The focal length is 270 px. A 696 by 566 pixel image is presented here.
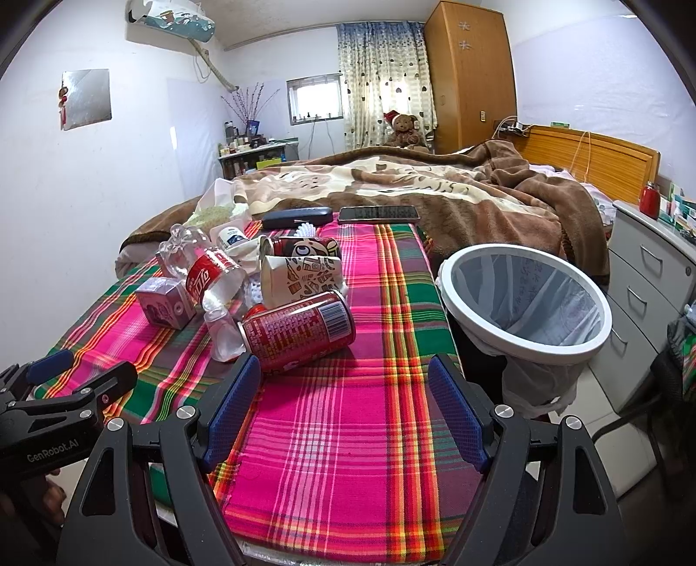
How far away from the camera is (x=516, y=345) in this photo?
0.195 meters

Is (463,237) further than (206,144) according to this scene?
No

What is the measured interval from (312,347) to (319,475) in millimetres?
94

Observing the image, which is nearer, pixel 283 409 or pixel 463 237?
pixel 283 409

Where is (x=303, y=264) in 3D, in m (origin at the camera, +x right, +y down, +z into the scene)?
(-0.037, -0.024, 0.259)

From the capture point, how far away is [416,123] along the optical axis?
219.5cm

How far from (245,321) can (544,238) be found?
800mm

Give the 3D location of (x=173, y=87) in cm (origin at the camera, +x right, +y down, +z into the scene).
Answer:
(-132.7, -160.1, 135.0)

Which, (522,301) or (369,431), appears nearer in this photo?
(369,431)

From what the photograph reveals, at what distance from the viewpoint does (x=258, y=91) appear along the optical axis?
7.112 feet

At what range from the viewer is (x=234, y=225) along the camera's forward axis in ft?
1.357

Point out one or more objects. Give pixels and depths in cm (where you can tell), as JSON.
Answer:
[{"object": "crushed cola bottle", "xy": [204, 270], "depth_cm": 23.3}, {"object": "drawer cabinet", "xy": [643, 270]}, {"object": "red can", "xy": [298, 330], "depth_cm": 19.2}, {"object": "brown blanket", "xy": [435, 183], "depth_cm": 88.4}, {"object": "dark case", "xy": [298, 217]}, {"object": "phone", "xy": [378, 213], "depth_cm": 50.4}]

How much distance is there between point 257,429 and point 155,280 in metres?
0.230

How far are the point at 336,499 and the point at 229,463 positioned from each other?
0.075 meters

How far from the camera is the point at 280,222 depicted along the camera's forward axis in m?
0.511

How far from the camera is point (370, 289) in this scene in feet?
1.002

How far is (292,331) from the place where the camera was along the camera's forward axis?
7.48 inches

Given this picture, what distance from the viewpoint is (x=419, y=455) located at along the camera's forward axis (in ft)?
0.461
